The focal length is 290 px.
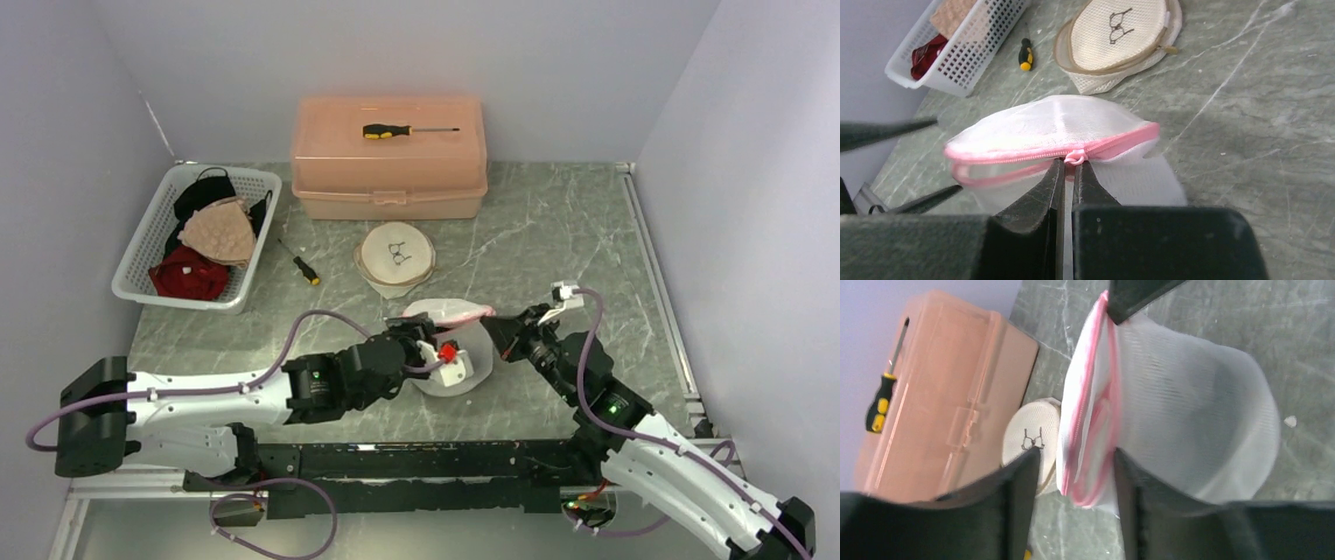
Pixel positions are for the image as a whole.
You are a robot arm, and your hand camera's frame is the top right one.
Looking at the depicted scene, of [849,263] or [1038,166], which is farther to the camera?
[1038,166]

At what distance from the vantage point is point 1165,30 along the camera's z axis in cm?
36.2

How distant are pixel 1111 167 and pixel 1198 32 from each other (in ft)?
0.939

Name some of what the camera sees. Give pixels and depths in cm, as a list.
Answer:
- pink zipper [1017, 153]: 15.6 cm

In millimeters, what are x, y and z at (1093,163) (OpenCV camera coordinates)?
(3, 12, 145)

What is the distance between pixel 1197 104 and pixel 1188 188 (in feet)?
0.312

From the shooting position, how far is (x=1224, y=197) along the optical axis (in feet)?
0.873

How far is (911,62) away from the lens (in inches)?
26.01

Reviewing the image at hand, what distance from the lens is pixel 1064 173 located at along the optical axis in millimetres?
120

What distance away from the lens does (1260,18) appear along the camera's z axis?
324 millimetres

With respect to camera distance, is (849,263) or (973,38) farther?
(973,38)

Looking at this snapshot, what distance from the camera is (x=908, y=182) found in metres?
0.583

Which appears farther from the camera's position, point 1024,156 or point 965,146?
point 965,146

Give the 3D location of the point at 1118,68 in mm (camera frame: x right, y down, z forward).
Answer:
(39, -91, 364)

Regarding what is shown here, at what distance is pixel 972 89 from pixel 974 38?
0.348 feet

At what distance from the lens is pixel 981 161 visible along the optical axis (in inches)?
6.52

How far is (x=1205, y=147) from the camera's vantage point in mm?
295

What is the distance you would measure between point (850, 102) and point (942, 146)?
266mm
